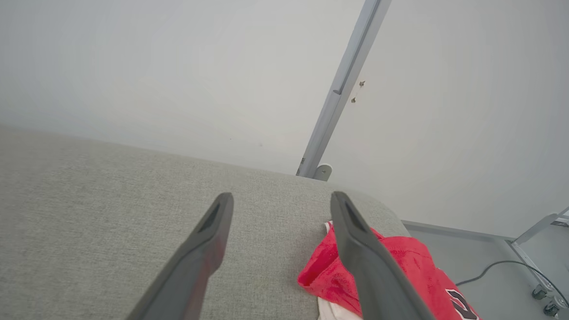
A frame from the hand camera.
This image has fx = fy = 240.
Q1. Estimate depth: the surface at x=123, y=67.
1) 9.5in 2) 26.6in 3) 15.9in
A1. 3

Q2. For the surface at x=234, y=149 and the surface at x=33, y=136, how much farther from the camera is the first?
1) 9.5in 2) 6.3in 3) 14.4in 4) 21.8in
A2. 1

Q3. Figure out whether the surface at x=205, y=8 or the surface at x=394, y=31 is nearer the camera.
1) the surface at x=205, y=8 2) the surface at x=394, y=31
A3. 1

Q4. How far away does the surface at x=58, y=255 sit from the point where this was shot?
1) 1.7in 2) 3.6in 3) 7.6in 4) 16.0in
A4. 3

